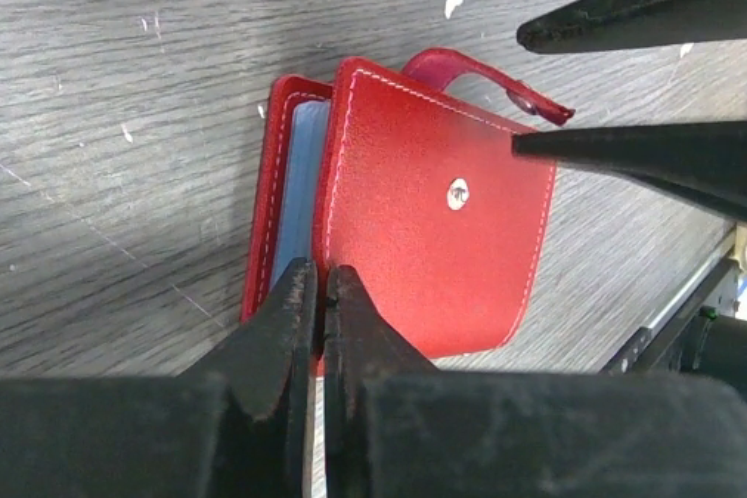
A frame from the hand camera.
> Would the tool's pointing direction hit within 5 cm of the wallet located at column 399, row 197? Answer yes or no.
Yes.
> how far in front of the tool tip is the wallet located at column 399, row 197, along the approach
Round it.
0.02 m.
